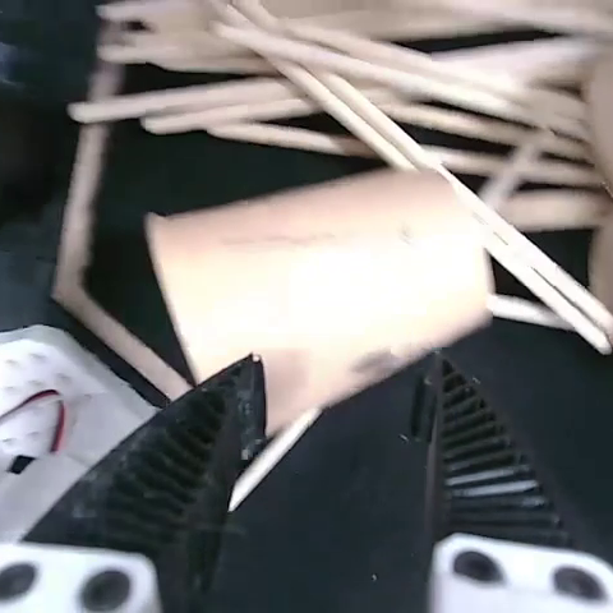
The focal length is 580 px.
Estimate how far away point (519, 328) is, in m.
0.24
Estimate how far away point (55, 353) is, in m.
0.20
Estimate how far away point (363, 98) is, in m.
0.20
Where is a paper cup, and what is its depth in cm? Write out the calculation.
Position in the image: (322, 273)
Endpoints: (175, 330), (489, 269)
Apparent size = √((489 − 175)² + (330 − 269)²) = 320 px
Actual size ≈ 9.3 cm
Distance = focal length × actual size ÷ apparent size = 580 × 9.3 ÷ 320 = 16.9 cm
